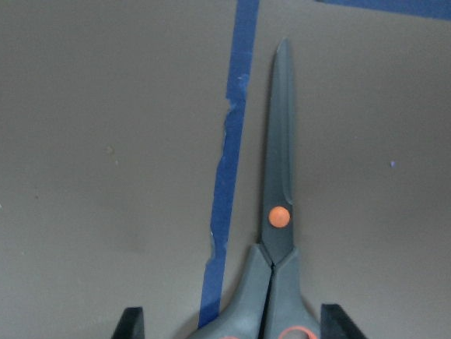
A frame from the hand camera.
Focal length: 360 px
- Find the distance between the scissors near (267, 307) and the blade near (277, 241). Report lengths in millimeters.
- ~36 mm
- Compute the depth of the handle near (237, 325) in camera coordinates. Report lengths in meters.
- ~0.186 m
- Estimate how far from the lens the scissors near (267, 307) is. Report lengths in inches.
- ~7.3 in
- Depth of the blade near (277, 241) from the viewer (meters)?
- ~0.178 m
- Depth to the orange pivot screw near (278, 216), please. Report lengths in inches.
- ~6.9 in
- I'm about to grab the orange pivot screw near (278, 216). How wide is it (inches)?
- ~0.4 in
